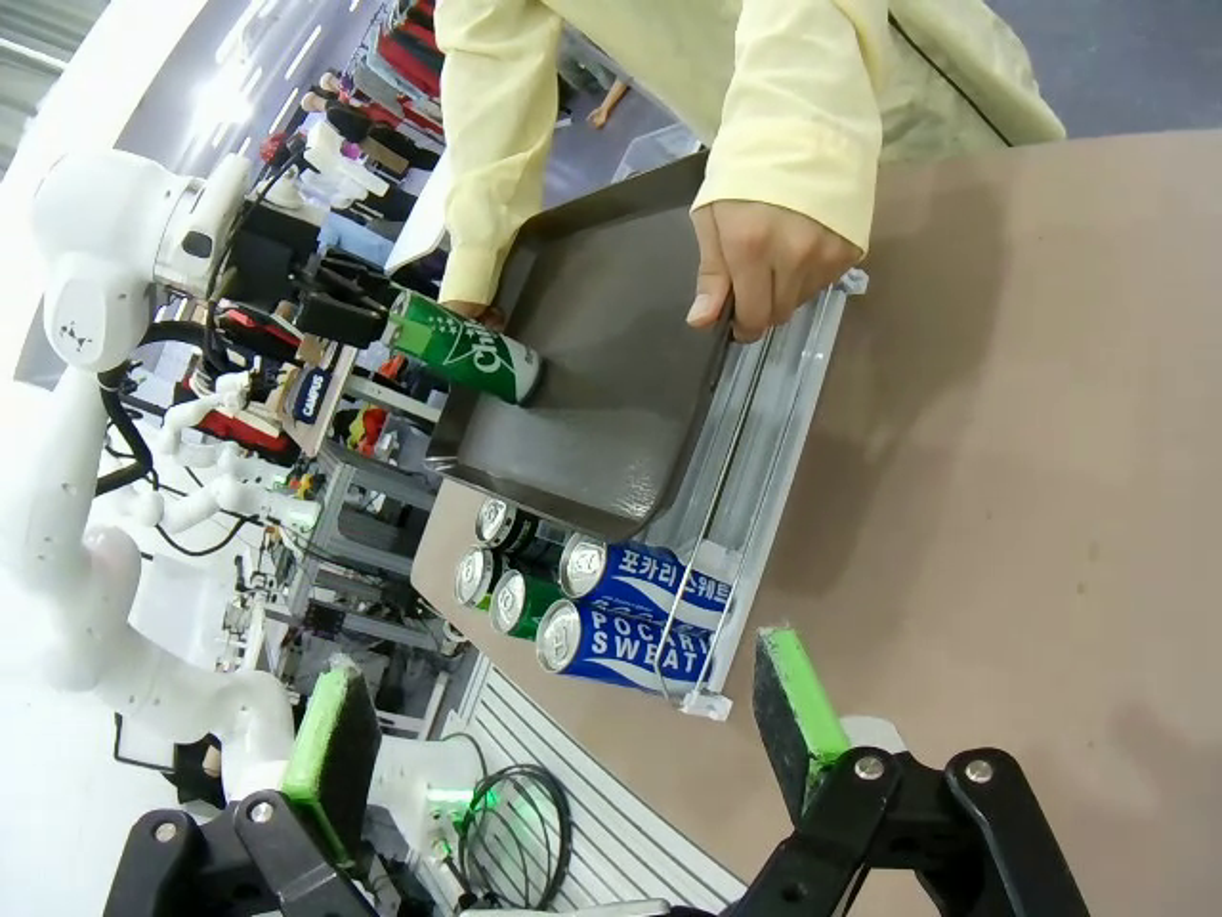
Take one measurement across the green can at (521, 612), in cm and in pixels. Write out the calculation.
True span ≈ 4.8 cm
Endpoints: (514, 635), (533, 577)
Apparent span = √((533 - 514)² + (635 - 577)²) = 61 px
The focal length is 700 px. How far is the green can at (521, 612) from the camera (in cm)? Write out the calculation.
Depth = focal length × true span / apparent span = 700 × 4.8 / 61 = 55.1 cm
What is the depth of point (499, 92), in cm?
62.7
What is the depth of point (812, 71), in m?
0.35
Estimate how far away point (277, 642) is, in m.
2.82
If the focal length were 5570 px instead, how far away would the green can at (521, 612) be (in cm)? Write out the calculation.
Depth = focal length × true span / apparent span = 5570 × 4.8 / 61 = 438.3 cm
